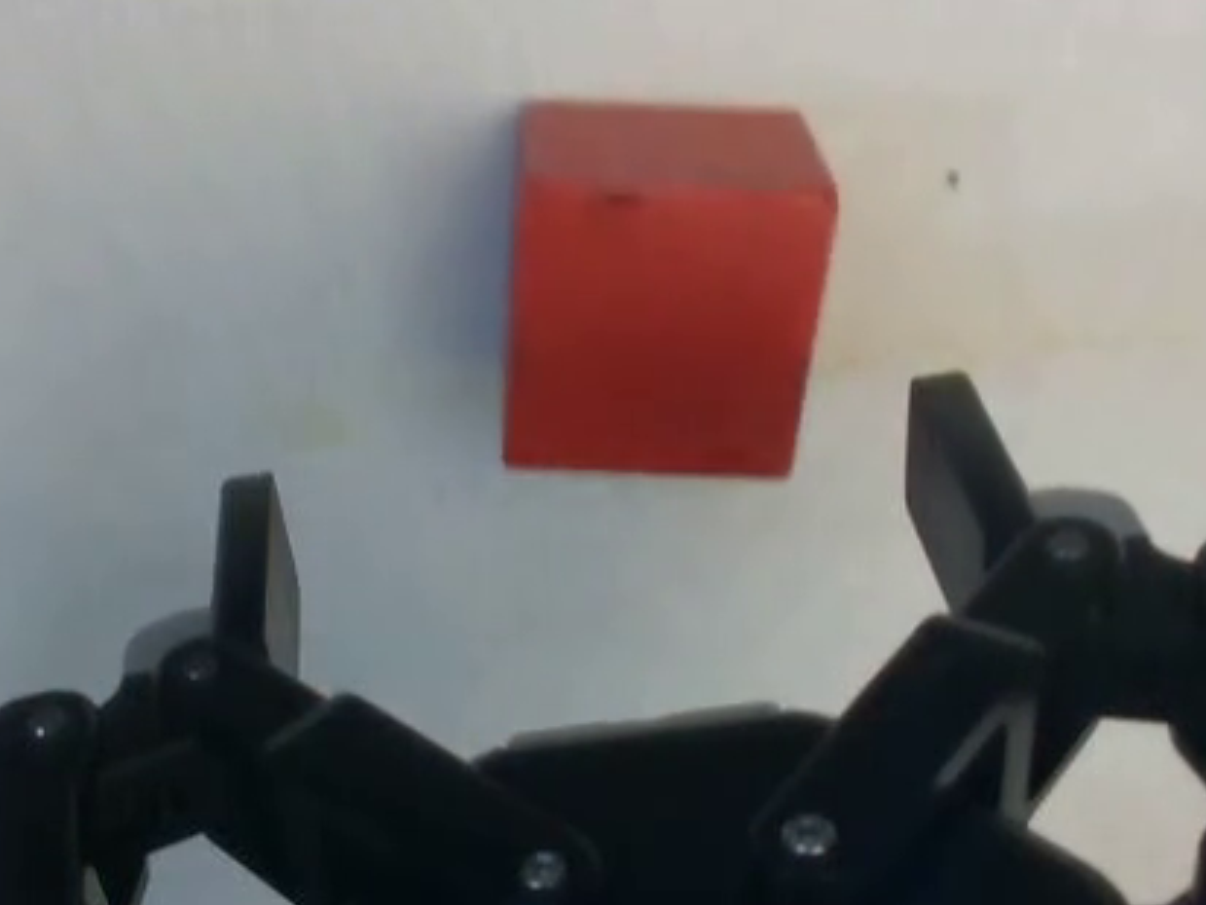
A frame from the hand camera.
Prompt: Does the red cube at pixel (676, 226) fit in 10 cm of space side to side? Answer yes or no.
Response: yes

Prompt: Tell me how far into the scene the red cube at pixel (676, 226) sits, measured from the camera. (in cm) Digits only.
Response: 27.4

